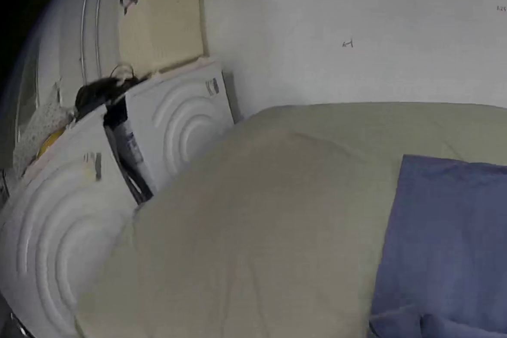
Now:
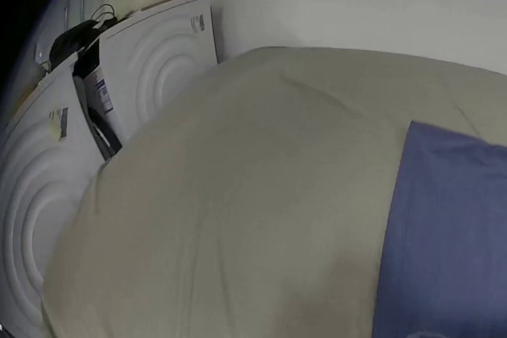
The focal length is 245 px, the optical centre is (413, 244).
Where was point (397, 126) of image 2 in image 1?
[391, 161]
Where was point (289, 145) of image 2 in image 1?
[303, 185]
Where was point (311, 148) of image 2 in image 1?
[321, 186]
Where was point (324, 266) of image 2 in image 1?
[335, 270]
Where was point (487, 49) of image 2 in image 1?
[470, 82]
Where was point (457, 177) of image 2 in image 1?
[444, 194]
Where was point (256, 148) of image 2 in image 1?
[275, 190]
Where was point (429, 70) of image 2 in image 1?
[420, 111]
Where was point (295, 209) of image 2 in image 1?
[310, 232]
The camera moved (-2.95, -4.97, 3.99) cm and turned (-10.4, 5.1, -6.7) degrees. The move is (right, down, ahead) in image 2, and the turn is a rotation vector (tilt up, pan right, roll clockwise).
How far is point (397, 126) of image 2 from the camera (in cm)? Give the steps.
Same point in image 1: (391, 161)
Lens distortion: too large to triangulate
Estimated depth ≈ 36.6 cm
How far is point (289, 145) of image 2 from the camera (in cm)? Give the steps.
Same point in image 1: (303, 185)
Lens distortion: too large to triangulate
Estimated depth ≈ 30.4 cm
